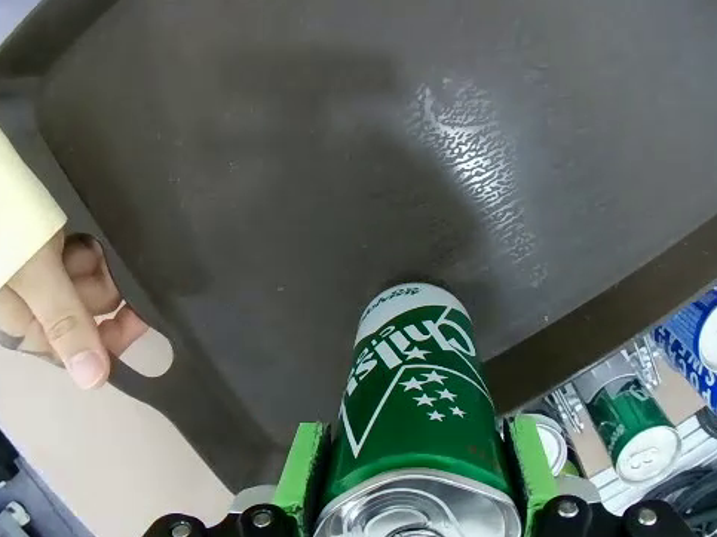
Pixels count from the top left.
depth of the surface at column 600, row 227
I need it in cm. 23.4 centimeters
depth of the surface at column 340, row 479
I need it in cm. 11.4 centimeters
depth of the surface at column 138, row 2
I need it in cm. 22.2 centimeters
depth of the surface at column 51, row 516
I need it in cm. 175.5 centimeters
